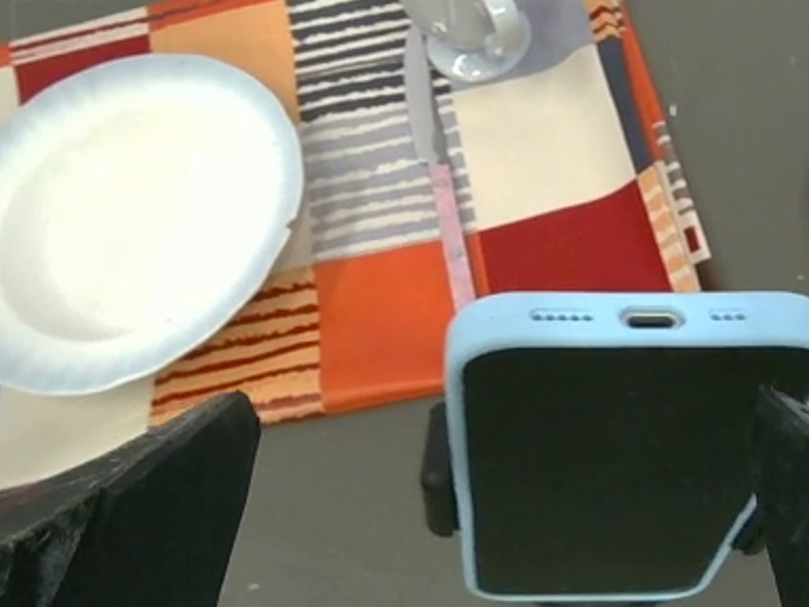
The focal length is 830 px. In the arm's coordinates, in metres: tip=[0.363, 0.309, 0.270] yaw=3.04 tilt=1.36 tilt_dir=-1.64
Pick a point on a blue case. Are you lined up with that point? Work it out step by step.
Blue case: at (496, 327)
Where the gripper would land, going straight down: (525, 465)
Offset right in the image ~ 0.001 m
Offset up in the image ~ 0.013 m
Image right, in the arm's axes = (cos(yaw), sin(yaw)) = (cos(3.04), sin(3.04)) = (-0.995, 0.101)
Image up, in the arm's axes = (-sin(yaw), cos(yaw)) = (-0.101, -0.995)
Move = offset right * image right + offset up * image up = 0.001 * (-0.995, 0.101) + 0.013 * (-0.101, -0.995) = (-0.002, -0.013) m
Goal = tip + move = (0.363, 0.309) + (-0.002, -0.013) = (0.361, 0.296) m
Distance to move = sqrt((-0.002)**2 + (-0.013)**2) = 0.013 m
Lined up (within 0.02 m)? 0.013 < 0.02, so yes
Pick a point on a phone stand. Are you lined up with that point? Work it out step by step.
Phone stand: at (435, 468)
Where the gripper would land, going straight down: (525, 465)
Offset right in the image ~ -0.024 m
Offset up in the image ~ 0.006 m
Image right, in the arm's axes = (cos(yaw), sin(yaw)) = (cos(3.04), sin(3.04)) = (-0.995, 0.101)
Image up, in the arm's axes = (-sin(yaw), cos(yaw)) = (-0.101, -0.995)
Move = offset right * image right + offset up * image up = -0.024 * (-0.995, 0.101) + 0.006 * (-0.101, -0.995) = (0.023, -0.008) m
Goal = tip + move = (0.363, 0.309) + (0.023, -0.008) = (0.386, 0.301) m
Distance to move = sqrt(0.023**2 + (-0.008)**2) = 0.024 m
Lined up (within 0.02 m)? 0.024 >= 0.02, so no
